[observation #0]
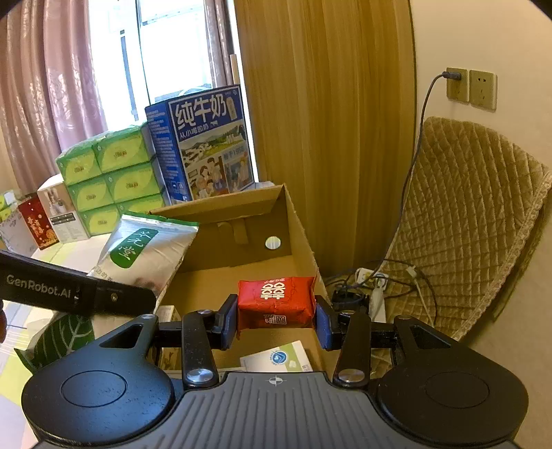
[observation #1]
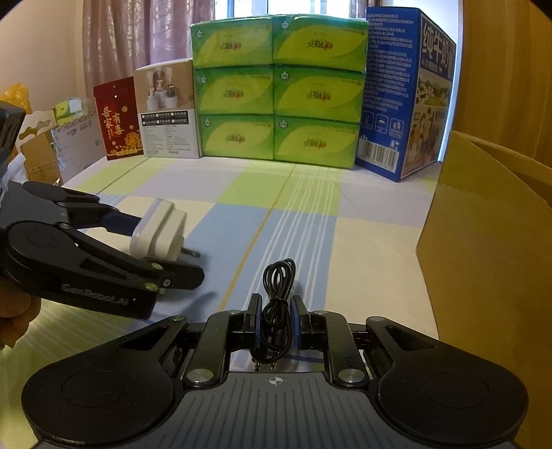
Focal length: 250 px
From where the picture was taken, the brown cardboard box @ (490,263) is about 11 cm away.
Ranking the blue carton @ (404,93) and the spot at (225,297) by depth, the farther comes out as the blue carton @ (404,93).
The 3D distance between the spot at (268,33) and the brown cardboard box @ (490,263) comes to 37 cm.
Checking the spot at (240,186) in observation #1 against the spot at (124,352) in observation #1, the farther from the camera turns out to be the spot at (240,186) in observation #1.
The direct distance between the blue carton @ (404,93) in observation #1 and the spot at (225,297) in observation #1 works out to 35 cm.
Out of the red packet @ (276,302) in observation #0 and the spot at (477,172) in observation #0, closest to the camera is the red packet @ (276,302) in observation #0.
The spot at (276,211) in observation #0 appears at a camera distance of 38 cm.
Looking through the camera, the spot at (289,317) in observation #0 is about 12 cm away.
